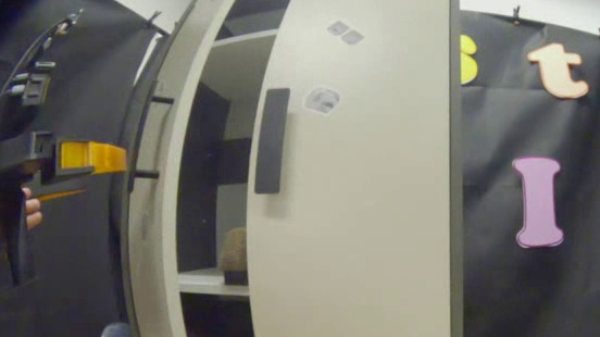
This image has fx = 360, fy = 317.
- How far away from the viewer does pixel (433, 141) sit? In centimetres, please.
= 44.3
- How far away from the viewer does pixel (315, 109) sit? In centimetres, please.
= 48.1
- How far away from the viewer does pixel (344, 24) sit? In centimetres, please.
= 52.1
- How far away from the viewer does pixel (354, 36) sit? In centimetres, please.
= 50.8
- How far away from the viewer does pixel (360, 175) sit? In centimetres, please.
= 44.6
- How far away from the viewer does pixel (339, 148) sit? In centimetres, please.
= 46.0
